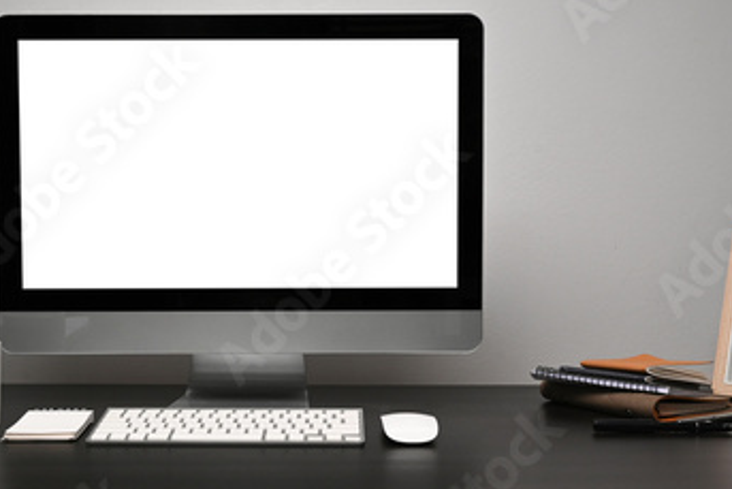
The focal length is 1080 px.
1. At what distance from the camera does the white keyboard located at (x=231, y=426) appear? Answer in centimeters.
Depth: 107.4 cm.
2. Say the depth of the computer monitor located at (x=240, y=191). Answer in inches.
Its depth is about 47.5 in.
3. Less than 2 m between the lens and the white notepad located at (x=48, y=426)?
Yes.
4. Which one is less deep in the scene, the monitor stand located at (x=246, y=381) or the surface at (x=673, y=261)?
The monitor stand located at (x=246, y=381), it seems.
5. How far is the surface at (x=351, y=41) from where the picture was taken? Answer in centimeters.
Looks like 119.9 cm.
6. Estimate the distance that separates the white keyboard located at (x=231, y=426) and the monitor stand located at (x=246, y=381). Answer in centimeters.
Around 16.7 cm, point to point.
